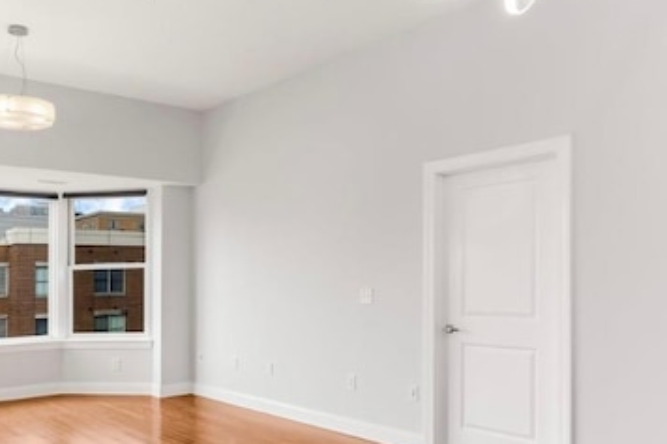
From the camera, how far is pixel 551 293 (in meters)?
4.21

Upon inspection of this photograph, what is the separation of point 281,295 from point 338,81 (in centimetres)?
196

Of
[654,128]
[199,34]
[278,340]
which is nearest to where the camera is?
[654,128]

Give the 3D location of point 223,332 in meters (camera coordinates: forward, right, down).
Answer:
(6.35, -1.14, 1.14)

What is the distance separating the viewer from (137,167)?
20.2 ft

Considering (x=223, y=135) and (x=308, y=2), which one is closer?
(x=308, y=2)

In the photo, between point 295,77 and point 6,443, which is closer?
point 6,443

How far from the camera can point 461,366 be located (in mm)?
4650

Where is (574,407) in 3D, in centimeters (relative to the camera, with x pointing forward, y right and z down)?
(394, 139, 110)

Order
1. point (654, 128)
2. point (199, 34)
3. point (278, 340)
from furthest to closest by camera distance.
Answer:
point (278, 340)
point (199, 34)
point (654, 128)

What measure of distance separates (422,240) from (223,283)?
2457 mm

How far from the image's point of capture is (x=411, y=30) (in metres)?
4.92

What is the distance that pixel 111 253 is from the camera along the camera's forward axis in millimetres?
6704

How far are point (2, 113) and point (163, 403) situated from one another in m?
3.39

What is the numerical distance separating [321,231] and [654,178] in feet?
8.32

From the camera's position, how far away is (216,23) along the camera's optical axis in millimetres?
4489

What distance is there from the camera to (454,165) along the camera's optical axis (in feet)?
15.2

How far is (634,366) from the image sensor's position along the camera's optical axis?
3.76 metres

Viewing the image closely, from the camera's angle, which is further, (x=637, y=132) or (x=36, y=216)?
(x=36, y=216)

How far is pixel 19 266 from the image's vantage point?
6.37 metres

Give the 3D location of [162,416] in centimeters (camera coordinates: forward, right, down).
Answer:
(548, -156, 178)

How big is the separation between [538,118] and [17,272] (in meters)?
5.27

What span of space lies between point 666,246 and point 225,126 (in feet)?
13.6
